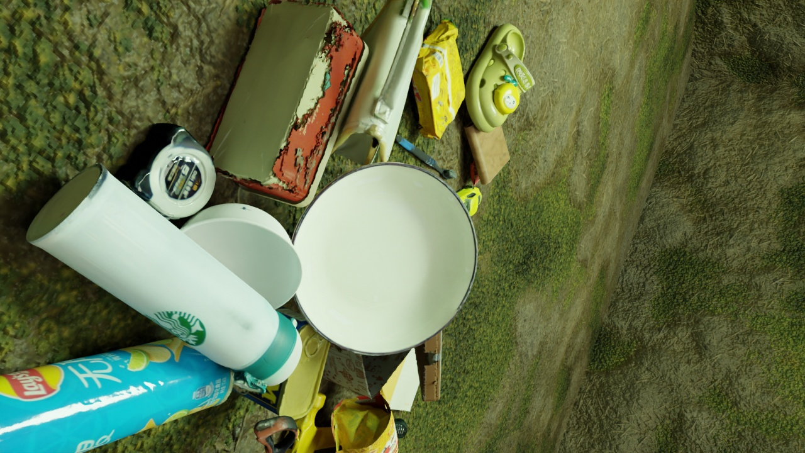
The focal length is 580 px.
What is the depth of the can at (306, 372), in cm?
59.3
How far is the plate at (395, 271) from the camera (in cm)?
57.7
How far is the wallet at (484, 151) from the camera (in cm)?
96.5
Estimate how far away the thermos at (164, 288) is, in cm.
44.4
